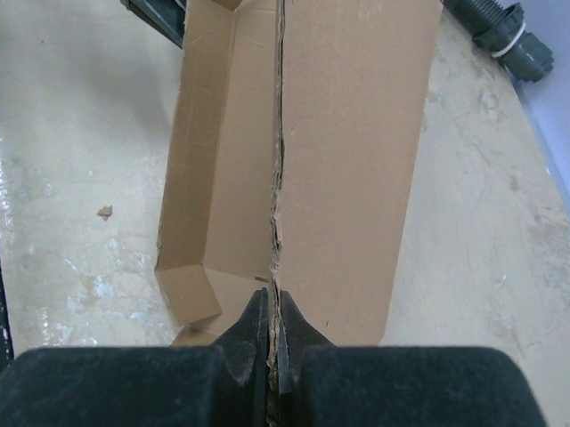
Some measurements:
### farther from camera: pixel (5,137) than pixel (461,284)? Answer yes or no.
No.

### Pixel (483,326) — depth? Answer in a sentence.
The z-distance from the camera to pixel (483,326) is 0.479m.

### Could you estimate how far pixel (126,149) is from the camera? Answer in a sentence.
The camera sees pixel (126,149) at a depth of 0.427m.

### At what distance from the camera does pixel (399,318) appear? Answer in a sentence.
The camera sees pixel (399,318) at a depth of 0.456m.

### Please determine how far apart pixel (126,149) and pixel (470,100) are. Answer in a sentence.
distance from pixel (126,149) to pixel (470,100) is roughly 0.478m

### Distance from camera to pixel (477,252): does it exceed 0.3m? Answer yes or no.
Yes.

